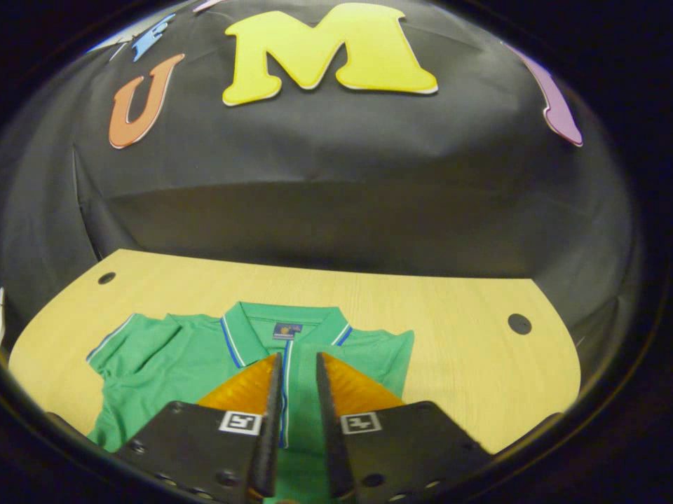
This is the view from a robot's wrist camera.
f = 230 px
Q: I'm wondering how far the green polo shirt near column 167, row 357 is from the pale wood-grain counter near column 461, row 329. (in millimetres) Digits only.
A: 402
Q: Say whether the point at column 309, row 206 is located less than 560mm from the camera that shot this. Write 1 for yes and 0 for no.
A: 1
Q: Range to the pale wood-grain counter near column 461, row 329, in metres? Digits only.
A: 0.276
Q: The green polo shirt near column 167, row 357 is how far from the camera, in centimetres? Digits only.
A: 18.8
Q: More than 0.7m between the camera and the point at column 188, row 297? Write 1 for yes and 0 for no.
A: 0
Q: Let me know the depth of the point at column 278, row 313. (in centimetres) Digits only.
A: 29.2
